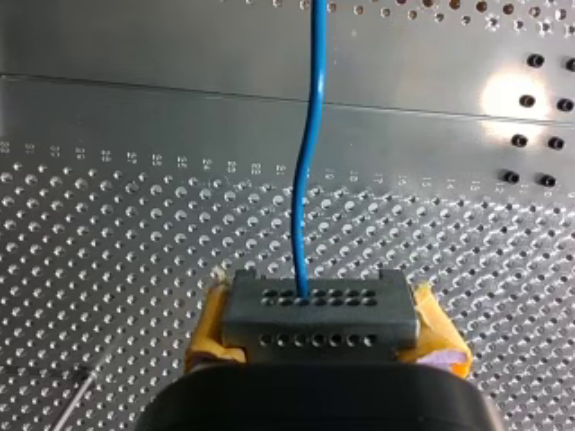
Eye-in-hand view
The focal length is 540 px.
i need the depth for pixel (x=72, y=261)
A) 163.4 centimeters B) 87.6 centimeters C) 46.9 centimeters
C) 46.9 centimeters
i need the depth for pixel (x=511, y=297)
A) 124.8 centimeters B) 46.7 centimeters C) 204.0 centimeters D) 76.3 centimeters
B) 46.7 centimeters
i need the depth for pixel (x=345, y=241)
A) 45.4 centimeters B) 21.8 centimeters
A) 45.4 centimeters
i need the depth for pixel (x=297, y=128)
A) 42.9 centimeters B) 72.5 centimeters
A) 42.9 centimeters
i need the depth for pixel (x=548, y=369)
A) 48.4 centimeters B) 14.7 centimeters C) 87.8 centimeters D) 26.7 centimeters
A) 48.4 centimeters
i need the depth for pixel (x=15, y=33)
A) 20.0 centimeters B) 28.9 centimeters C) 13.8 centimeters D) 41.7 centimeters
D) 41.7 centimeters
